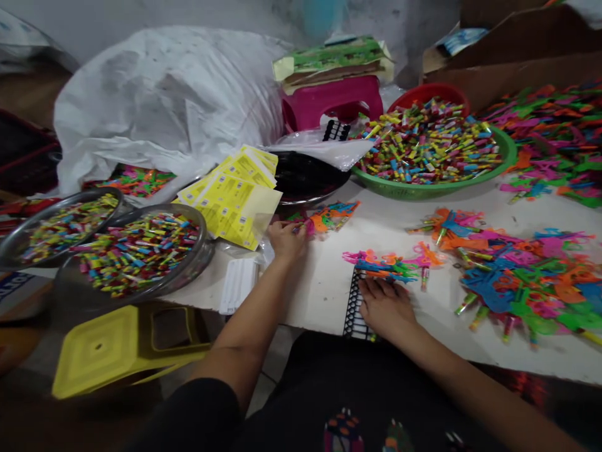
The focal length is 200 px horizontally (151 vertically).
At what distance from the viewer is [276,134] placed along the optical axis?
695mm

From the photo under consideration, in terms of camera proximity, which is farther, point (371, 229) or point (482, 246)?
point (371, 229)

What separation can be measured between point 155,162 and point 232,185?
404 mm

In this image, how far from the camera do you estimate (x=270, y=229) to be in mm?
440

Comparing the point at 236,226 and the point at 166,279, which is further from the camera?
the point at 236,226

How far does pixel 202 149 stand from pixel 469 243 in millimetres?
791

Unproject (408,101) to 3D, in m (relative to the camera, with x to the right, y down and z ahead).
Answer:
(0.320, -0.486, 0.564)

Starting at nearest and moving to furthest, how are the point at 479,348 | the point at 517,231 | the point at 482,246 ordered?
1. the point at 479,348
2. the point at 482,246
3. the point at 517,231

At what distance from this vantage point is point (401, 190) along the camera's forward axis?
42.0 centimetres

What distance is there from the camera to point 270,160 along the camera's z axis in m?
0.51

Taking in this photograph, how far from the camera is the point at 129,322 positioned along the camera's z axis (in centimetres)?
75.8

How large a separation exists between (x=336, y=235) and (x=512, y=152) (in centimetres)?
42.9

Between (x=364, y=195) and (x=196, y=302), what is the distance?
541mm

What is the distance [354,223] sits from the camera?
0.50m

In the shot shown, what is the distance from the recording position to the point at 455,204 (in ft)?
1.57

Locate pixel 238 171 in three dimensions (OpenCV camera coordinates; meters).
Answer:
(-0.167, -0.197, 0.557)

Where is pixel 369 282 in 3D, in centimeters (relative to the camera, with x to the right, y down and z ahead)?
(14.0, 15.1, 38.9)

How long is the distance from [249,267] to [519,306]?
1.630 feet

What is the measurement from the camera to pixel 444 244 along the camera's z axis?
1.362 ft

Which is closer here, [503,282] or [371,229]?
[503,282]

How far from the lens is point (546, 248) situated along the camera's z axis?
1.143 feet

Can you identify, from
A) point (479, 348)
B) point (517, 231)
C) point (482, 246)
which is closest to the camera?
point (479, 348)

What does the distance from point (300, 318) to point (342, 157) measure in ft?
1.42
